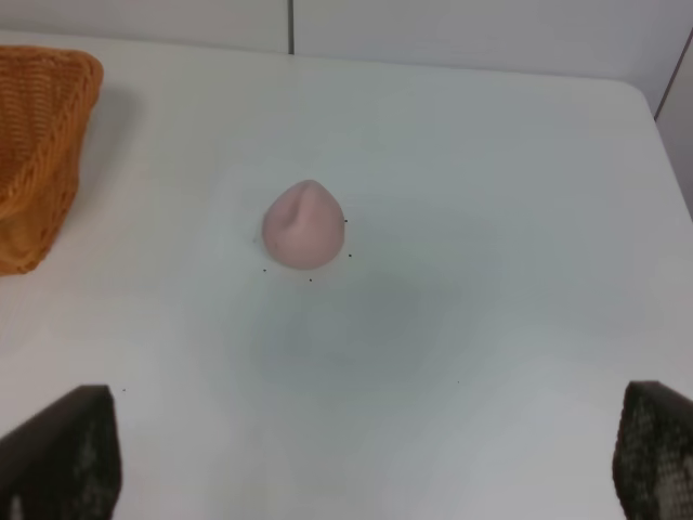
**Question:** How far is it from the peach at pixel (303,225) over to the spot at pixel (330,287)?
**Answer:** 51 mm

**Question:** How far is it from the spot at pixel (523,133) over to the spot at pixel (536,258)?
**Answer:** 165 mm

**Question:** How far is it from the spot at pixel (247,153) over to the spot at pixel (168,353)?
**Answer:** 221 mm

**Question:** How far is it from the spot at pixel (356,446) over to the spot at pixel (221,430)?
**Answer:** 85 mm

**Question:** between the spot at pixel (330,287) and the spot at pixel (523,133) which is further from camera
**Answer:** the spot at pixel (523,133)

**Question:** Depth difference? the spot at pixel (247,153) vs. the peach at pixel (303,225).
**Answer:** 121 mm

